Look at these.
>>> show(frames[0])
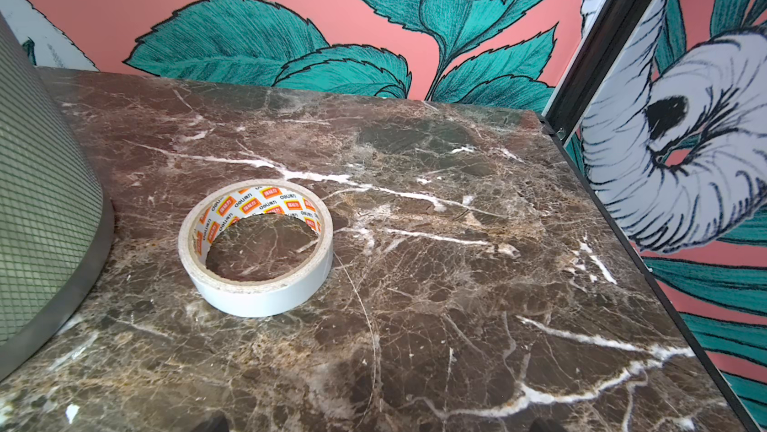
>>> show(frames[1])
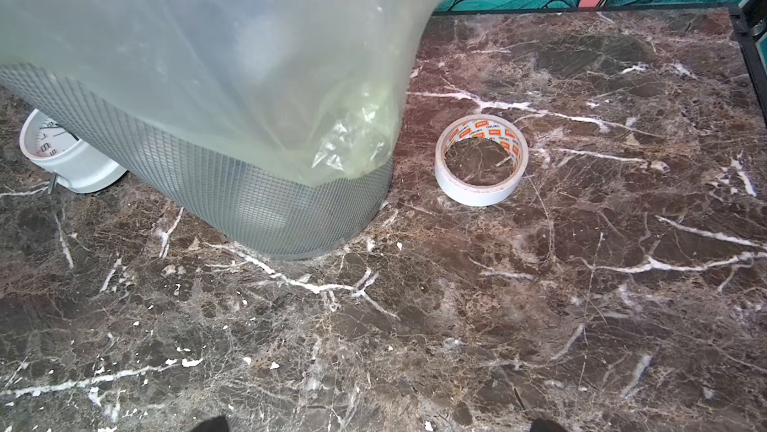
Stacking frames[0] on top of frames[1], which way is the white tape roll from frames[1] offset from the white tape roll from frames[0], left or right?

right

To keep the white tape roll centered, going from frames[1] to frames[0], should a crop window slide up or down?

down

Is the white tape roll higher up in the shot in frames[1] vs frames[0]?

yes

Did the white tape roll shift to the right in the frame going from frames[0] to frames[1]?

yes

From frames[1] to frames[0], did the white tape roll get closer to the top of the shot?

no

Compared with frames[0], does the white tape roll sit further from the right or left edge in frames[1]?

left

